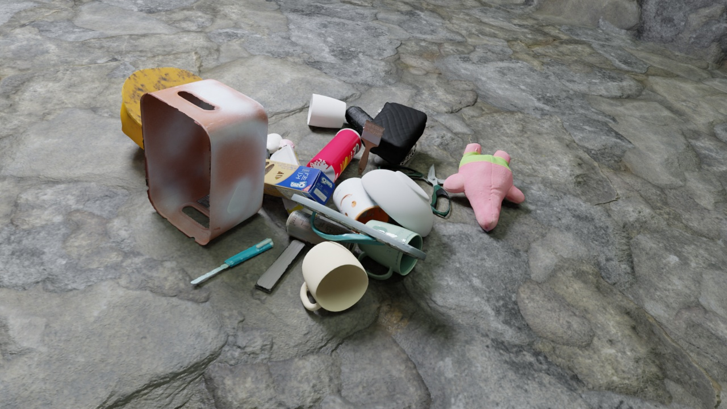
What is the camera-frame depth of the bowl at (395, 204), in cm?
105.2
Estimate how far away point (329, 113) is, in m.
1.339
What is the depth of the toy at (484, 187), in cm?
118.4
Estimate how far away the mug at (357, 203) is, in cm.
106.4
